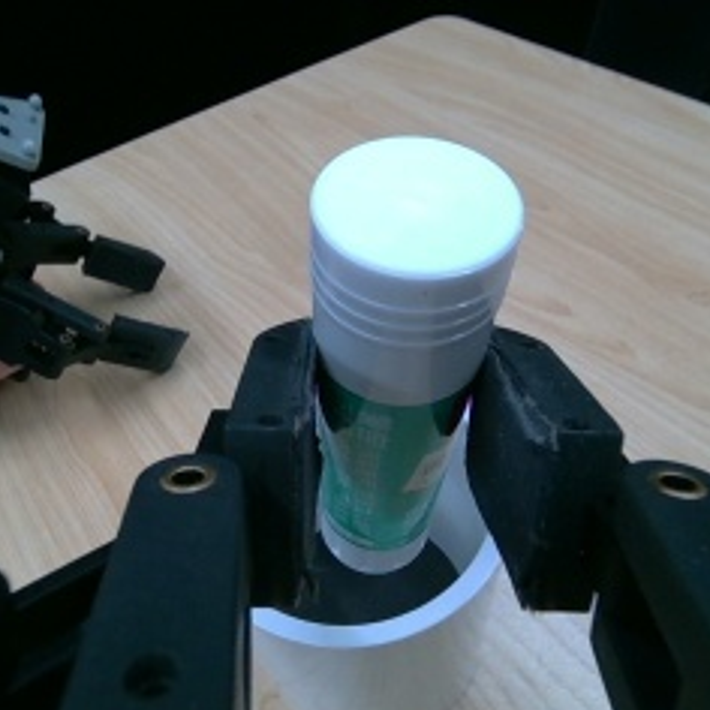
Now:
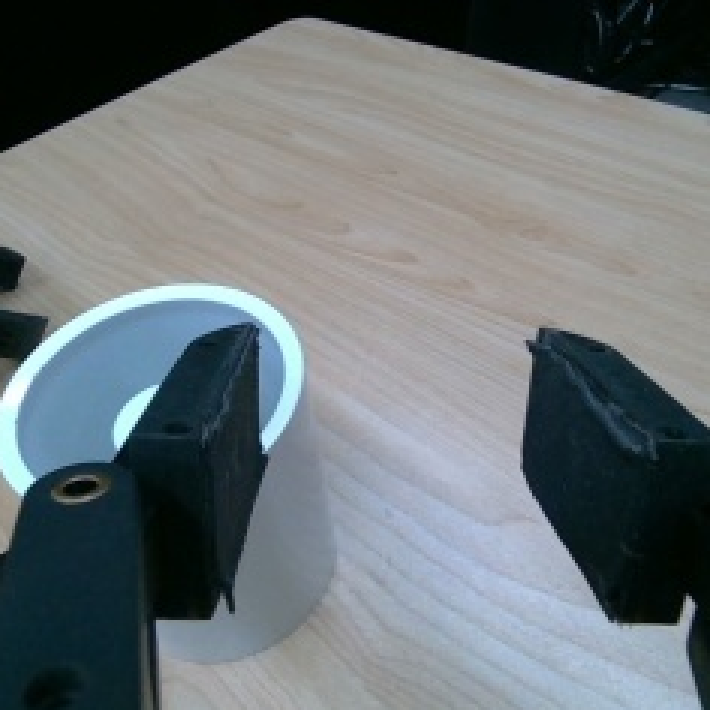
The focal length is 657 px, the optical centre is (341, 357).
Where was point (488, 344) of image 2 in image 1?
[648, 422]
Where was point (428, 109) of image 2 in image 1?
[583, 137]
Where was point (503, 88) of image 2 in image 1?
[667, 120]
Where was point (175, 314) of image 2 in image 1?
hidden
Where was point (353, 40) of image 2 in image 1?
[500, 47]
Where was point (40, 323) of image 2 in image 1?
[182, 338]
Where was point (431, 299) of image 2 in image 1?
[586, 361]
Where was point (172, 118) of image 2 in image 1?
[310, 119]
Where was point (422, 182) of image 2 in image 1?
[576, 221]
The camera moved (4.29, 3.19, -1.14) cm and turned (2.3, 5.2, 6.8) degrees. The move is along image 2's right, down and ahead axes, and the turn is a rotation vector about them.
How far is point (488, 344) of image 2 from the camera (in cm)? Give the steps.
In image 1: (648, 422)
Lens distortion: small
Corrected for the turn = (648, 422) rotated by (-2.3, -5.2, -6.8) degrees = (586, 414)
Disparity in x = 586 - 488 = 98 px
Pixels from centre = 586 - 341 = 245 px
Depth = (focal length · move right - pixels from centre · move ahead) / disparity = (657 · 4.29 - 245 · (-1.14)) / 98 = (2818.53 - (-279.3)) / 98 = 3097.83 / 98 = 31.6 cm
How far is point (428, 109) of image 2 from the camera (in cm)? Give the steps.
In image 1: (583, 137)
Lens distortion: small
Corrected for the turn = (583, 137) rotated by (-2.3, -5.2, -6.8) degrees = (490, 149)
Disparity in x = 490 - 428 = 62 px
Pixels from centre = 490 - 341 = 149 px
Depth = (focal length · move right - pixels from centre · move ahead) / disparity = (657 · 4.29 - 149 · (-1.14)) / 62 = (2818.53 - (-169.86)) / 62 = 2988.39 / 62 = 48.2 cm
